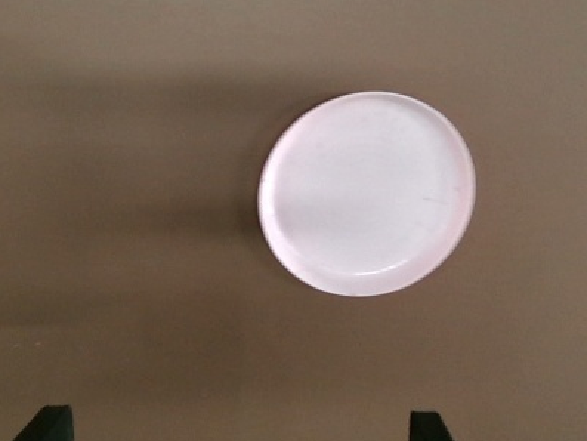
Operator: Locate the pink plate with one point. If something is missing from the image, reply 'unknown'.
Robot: column 365, row 193
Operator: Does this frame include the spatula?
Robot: Nope
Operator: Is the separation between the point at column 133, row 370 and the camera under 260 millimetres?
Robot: Nope
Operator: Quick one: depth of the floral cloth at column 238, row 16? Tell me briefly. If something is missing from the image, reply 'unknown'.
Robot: unknown
